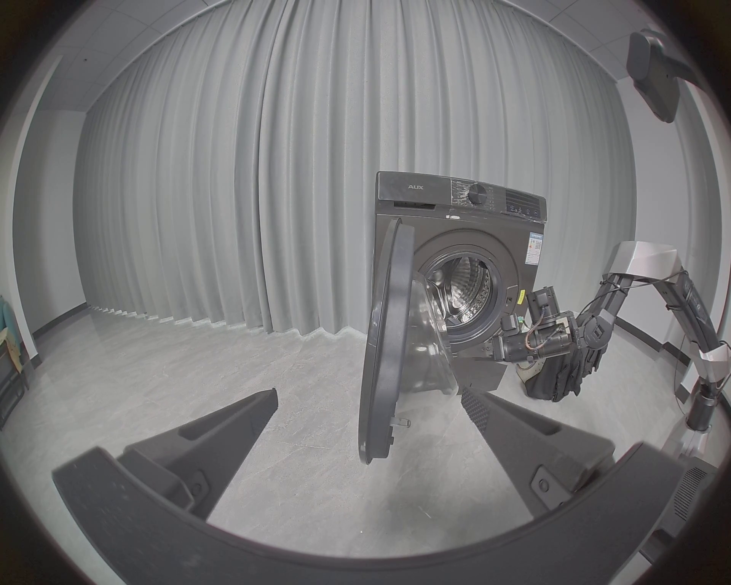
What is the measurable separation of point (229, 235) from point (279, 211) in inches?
14.20

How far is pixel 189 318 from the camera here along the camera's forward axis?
1.237 metres

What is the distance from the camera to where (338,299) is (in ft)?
3.973

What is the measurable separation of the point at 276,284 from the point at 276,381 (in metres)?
0.561

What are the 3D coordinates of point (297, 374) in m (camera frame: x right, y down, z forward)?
(-0.323, 0.401, 0.889)

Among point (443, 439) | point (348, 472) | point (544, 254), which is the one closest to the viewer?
point (348, 472)

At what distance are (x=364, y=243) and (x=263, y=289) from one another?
25.91 inches

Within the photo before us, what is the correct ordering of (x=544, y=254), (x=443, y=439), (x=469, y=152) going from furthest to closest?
(x=544, y=254) → (x=469, y=152) → (x=443, y=439)

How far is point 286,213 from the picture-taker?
1.012 meters

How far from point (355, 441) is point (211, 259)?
52.47 inches

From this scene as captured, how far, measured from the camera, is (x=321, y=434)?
602 mm

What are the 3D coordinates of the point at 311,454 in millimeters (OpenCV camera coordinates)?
(-176, 533, 525)

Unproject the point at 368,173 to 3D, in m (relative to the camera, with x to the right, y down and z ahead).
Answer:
(0.020, -0.613, 0.935)

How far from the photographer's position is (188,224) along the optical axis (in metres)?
0.992

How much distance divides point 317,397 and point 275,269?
74.2 centimetres

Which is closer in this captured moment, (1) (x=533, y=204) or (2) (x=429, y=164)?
(1) (x=533, y=204)

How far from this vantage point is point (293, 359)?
3.275 feet

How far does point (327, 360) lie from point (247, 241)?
2.722ft

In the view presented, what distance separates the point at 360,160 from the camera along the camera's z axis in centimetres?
92.6

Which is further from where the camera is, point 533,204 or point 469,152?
point 469,152

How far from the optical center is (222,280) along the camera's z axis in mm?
1115

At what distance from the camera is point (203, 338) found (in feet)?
3.565

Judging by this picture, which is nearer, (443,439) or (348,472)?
(348,472)
